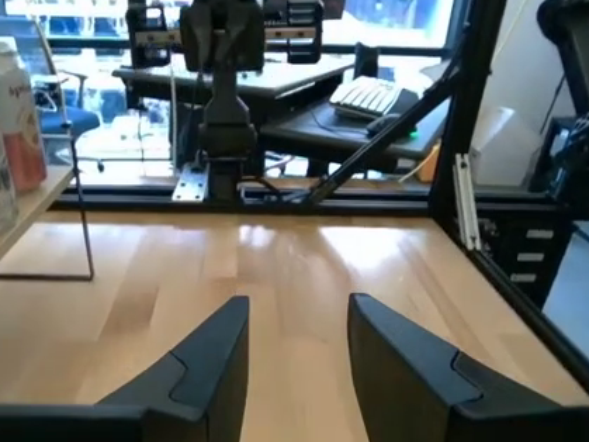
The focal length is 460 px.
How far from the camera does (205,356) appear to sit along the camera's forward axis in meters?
0.071

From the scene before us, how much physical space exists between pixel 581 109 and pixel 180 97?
800 mm

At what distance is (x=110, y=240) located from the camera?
0.630 metres

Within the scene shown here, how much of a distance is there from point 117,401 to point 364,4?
364.1 centimetres

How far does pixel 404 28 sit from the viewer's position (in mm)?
3406

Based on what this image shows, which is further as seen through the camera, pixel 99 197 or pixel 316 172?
pixel 316 172

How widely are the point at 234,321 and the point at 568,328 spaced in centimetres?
225.0

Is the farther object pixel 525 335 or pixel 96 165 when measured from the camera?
pixel 96 165

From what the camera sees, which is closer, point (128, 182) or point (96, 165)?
point (128, 182)

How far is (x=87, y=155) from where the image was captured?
9.993 feet

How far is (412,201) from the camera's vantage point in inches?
31.25

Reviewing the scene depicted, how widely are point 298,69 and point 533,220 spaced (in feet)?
2.265

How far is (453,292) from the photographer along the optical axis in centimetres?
58.5

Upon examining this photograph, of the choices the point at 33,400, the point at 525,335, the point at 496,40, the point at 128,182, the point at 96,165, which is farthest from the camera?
the point at 96,165

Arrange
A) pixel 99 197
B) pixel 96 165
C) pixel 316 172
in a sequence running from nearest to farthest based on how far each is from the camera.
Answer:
pixel 99 197
pixel 316 172
pixel 96 165

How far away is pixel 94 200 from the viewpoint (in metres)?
0.715

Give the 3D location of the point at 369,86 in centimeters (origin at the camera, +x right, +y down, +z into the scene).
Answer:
(20.7, -37.9, 132.3)

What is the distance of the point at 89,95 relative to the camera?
300.9 centimetres

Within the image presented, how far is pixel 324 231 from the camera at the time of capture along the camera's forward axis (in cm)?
70.8

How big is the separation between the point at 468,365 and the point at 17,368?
44.8 centimetres

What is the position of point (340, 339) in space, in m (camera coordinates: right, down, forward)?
(0.047, 0.125, 0.481)

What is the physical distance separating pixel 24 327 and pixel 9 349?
35 mm

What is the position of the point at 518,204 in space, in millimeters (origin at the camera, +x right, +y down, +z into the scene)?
(378, -27, 813)
